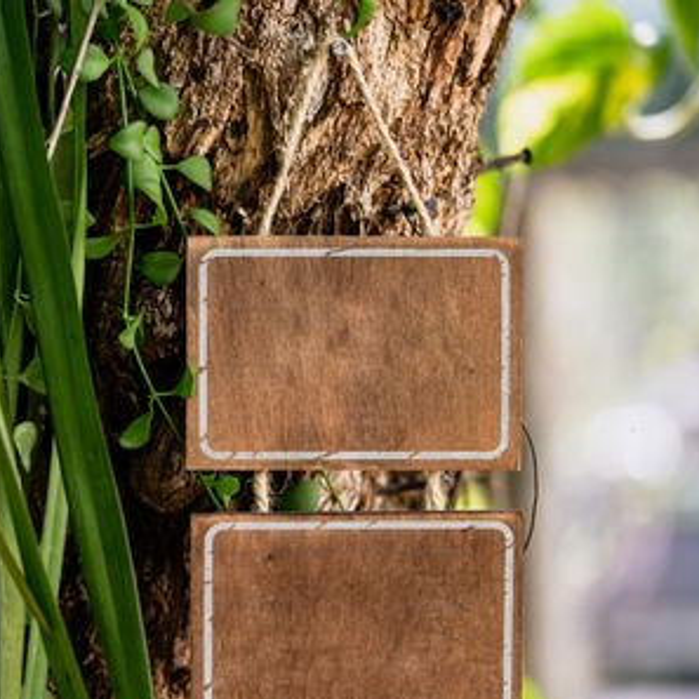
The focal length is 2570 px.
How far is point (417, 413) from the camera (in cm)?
154.1
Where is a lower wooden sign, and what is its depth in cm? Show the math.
Position in the image: (356, 627)
Endpoints: (194, 629), (521, 624)
Apparent size = √((521 - 194)² + (629 - 624)²) = 327 px
Real size ≈ 19.8 cm
Distance from the camera = focal length · real size / apparent size = 2570 · 19.8 / 327 = 155.6 cm
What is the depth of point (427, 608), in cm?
155.7
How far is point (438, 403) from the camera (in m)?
1.542
